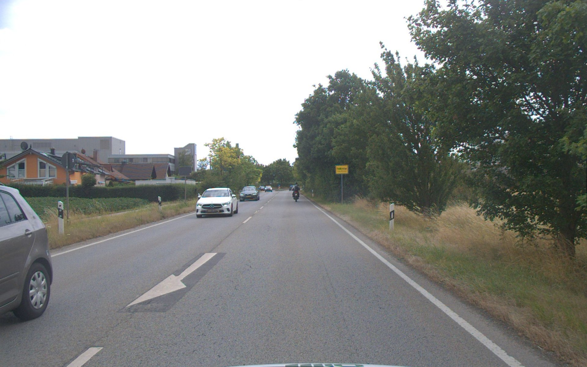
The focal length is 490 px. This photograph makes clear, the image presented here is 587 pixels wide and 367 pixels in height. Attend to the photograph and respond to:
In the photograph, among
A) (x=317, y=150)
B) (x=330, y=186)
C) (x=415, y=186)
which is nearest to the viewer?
(x=415, y=186)

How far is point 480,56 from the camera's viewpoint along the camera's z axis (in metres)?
8.55

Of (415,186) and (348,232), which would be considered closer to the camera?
(348,232)

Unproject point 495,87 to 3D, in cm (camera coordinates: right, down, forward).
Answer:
(377, -169, 945)

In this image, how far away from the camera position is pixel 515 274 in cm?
753

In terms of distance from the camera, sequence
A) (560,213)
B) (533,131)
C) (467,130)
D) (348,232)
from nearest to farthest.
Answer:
(533,131), (560,213), (467,130), (348,232)

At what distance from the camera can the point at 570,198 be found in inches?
377

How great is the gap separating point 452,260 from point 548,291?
273cm

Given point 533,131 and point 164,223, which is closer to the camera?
point 533,131

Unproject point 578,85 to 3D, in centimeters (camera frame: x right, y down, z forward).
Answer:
(494, -160, 871)

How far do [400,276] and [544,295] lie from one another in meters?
2.38

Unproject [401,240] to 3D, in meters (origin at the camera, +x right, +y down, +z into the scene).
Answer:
(2.55, 1.41, 12.18)

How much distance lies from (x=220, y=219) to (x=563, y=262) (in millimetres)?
16104

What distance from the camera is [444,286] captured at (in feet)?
24.2

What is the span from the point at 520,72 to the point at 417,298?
5517 mm

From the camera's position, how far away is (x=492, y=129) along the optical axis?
9.38 m

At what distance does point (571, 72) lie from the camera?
8490 millimetres

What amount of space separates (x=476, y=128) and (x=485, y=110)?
2.66ft

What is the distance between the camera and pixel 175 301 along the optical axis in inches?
251

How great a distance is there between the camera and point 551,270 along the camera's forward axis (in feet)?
24.8

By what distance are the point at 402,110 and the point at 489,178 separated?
849cm

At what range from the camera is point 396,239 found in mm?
12343
